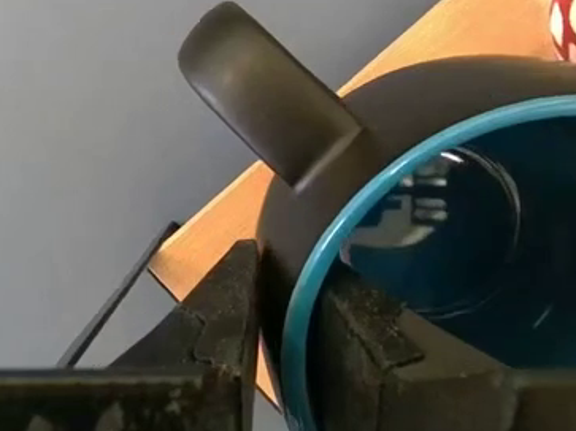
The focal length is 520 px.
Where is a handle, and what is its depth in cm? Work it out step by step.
Position in the image: (273, 102)
Endpoints: (230, 126), (296, 60)
Span in the image = √((296 - 230)² + (126 - 60)²) = 93 px
Actual span ≈ 1.6 cm
Distance = focal length × actual span / span in the image = 520 × 1.6 / 93 = 8.9 cm
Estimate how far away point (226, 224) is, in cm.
19.2
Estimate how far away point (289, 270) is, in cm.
8.4
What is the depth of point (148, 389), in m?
0.035
